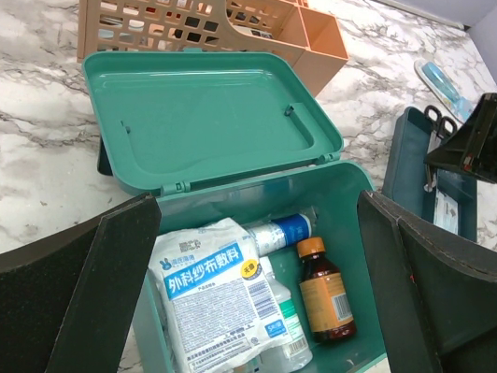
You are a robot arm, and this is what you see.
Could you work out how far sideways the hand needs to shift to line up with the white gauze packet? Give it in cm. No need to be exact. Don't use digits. Three centimetres to the left.
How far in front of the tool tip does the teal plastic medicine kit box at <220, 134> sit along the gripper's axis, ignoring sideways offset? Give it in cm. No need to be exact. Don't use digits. Fifteen centimetres.
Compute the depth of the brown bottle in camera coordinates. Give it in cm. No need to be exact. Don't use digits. Thirty-six centimetres.
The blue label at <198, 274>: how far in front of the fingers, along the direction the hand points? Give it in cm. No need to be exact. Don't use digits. Three centimetres.
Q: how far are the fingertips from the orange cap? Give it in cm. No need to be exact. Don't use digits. Twenty-five centimetres.
